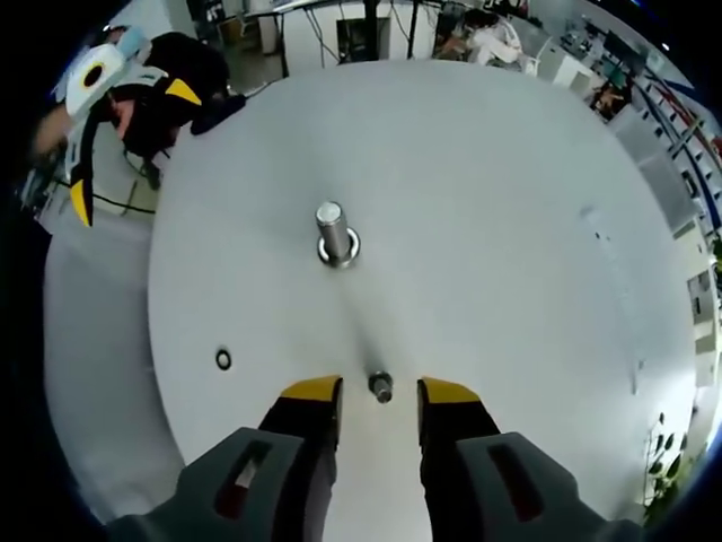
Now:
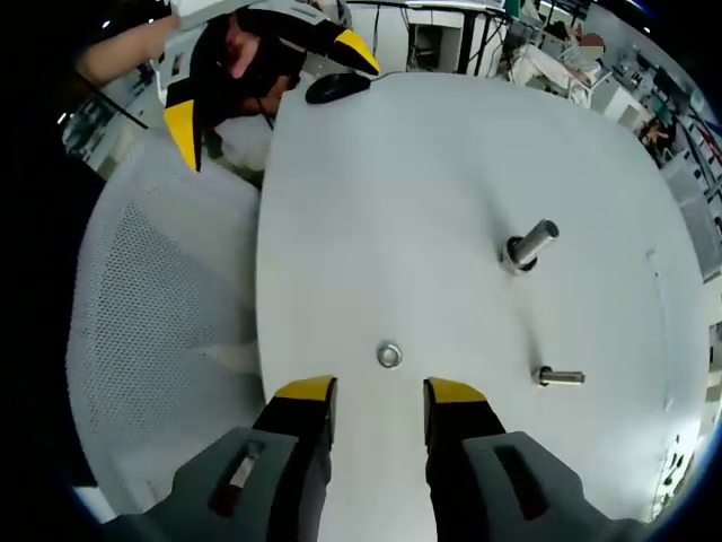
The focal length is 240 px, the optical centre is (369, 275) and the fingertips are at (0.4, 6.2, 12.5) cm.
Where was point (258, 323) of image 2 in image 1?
[154, 351]
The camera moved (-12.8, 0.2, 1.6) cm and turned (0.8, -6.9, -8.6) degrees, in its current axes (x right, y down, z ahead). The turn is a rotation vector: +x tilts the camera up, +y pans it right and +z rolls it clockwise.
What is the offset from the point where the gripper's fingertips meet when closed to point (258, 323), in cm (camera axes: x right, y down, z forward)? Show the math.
Match in image 1: (154, 351)
Lens distortion: too large to triangulate
Estimated depth: about 19.2 cm
Right of the camera: about -9.7 cm
Down from the camera: about 4.2 cm
Offset = (right, down, depth) - fingertips = (-9.7, 4.2, 19.2) - (0.4, 6.2, 12.5) = (-10.1, -2.0, 6.7) cm
Between the fingers? no
